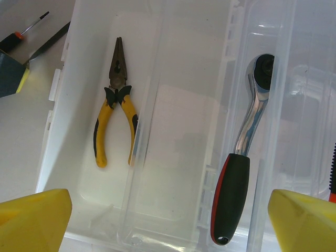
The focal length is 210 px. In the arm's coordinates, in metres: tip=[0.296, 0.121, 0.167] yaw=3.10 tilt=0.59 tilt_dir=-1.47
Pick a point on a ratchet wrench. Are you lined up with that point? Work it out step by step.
Ratchet wrench: pixel (251, 115)
Where the gripper would land: (181, 169)
Offset right in the picture ≈ 0.058 m
Offset up in the picture ≈ 0.049 m
Picture right, in the arm's axes = (cos(yaw), sin(yaw)) = (cos(3.10), sin(3.10)) = (-0.999, 0.042)
Picture up, in the arm's axes = (-sin(yaw), cos(yaw)) = (-0.042, -0.999)
Move = offset right * picture right + offset up * picture up = 0.058 * (-0.999, 0.042) + 0.049 * (-0.042, -0.999) = (-0.060, -0.047) m
Goal = tip + move = (0.296, 0.121) + (-0.060, -0.047) = (0.236, 0.074) m
Length of the move = sqrt((-0.060)^2 + (-0.047)^2) = 0.076 m
Lined up (within 0.02 m)? 0.076 >= 0.02, so no
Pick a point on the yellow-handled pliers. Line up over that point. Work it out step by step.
Yellow-handled pliers: pixel (117, 73)
Where the gripper would land: (181, 169)
Offset right in the picture ≈ -0.077 m
Offset up in the picture ≈ 0.115 m
Picture right, in the arm's axes = (cos(yaw), sin(yaw)) = (cos(3.10), sin(3.10)) = (-0.999, 0.042)
Picture up, in the arm's axes = (-sin(yaw), cos(yaw)) = (-0.042, -0.999)
Move = offset right * picture right + offset up * picture up = -0.077 * (-0.999, 0.042) + 0.115 * (-0.042, -0.999) = (0.072, -0.118) m
Goal = tip + move = (0.296, 0.121) + (0.072, -0.118) = (0.368, 0.003) m
Length of the move = sqrt(0.072^2 + (-0.118)^2) = 0.138 m
Already lined up (within 0.02 m)? 0.138 >= 0.02, so no
